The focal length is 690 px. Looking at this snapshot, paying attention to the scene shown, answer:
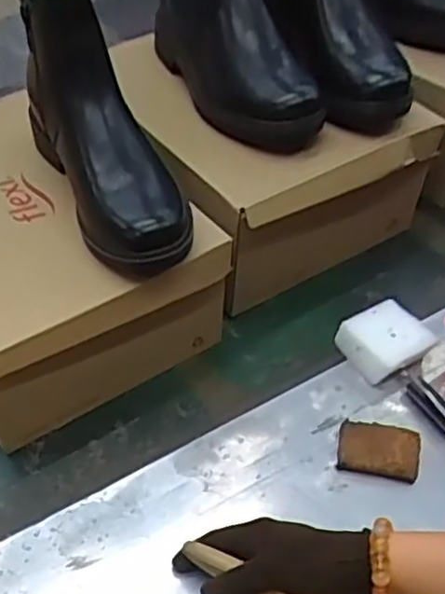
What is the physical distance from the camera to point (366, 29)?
29.08 inches

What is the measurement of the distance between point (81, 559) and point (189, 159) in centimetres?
40.1

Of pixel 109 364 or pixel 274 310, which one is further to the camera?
pixel 274 310

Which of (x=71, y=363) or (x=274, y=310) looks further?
(x=274, y=310)

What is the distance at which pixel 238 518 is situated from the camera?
1.870ft

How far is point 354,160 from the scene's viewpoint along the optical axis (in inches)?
28.69

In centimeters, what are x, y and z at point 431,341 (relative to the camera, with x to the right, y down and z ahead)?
(18.9, 4.6, 66.9)

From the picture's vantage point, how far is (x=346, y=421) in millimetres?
629

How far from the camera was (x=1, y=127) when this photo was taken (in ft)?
2.346

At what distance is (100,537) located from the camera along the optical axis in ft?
1.784

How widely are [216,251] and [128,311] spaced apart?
96 mm

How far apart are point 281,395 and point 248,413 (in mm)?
41

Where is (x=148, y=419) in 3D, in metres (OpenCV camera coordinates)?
(-0.071, 0.117, 0.657)

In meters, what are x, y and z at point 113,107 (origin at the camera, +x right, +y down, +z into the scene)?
(-0.095, -0.154, 0.626)

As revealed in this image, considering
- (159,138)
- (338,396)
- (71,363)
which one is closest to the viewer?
(71,363)

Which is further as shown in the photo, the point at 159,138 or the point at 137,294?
the point at 159,138

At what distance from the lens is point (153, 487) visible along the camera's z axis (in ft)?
1.898

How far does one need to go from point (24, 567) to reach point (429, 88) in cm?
62.2

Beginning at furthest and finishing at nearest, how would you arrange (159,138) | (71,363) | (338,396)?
(159,138) > (338,396) > (71,363)

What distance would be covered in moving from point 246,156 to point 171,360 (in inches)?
8.46

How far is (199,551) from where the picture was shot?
50.3 cm

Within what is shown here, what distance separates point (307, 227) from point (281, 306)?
86mm

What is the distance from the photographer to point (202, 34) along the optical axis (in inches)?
30.86
